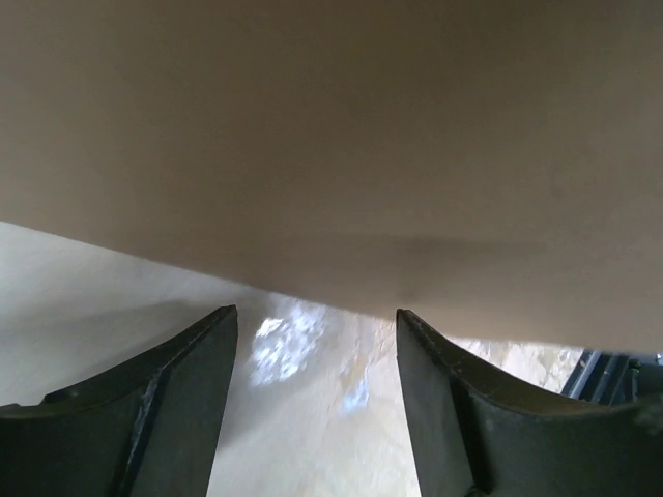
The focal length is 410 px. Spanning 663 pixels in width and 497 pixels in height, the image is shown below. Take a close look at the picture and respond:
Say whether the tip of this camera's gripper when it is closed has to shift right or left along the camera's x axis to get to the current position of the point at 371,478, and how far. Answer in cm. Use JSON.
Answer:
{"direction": "right", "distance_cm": 2.5}

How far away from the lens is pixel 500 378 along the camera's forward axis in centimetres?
8.5

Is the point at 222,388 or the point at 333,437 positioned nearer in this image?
the point at 222,388

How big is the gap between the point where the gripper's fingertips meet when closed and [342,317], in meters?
0.058

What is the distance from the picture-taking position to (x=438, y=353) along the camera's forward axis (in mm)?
99

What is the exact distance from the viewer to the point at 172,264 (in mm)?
155

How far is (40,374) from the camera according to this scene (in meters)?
0.126

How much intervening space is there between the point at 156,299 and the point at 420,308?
10.2cm

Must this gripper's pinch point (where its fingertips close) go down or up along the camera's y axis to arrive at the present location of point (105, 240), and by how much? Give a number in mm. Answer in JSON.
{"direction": "up", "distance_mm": 28}

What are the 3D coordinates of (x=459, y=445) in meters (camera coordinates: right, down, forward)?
(0.023, 0.037, 0.076)

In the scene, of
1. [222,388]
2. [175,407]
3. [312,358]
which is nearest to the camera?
[175,407]

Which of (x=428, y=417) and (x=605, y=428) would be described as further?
(x=428, y=417)

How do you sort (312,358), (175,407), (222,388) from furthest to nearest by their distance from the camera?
(312,358) → (222,388) → (175,407)

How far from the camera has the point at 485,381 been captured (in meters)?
0.083

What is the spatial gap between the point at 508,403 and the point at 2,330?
0.463ft

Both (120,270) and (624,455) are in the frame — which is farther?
(120,270)

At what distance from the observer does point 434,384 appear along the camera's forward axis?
9.4 centimetres

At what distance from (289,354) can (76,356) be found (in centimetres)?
8.3

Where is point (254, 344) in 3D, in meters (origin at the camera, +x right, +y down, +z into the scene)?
(-0.036, 0.040, 0.173)

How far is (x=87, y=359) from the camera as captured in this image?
134 millimetres

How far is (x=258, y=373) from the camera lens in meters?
0.173

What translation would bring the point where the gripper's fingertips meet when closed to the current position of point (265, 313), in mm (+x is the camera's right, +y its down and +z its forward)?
(-24, 3, 30)

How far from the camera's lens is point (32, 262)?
0.418 ft

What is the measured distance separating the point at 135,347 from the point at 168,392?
6.8 cm

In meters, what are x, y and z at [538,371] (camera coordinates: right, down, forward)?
(0.164, 0.098, 0.329)

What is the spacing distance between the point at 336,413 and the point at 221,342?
0.308 feet

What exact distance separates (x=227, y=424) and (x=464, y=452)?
0.116 m
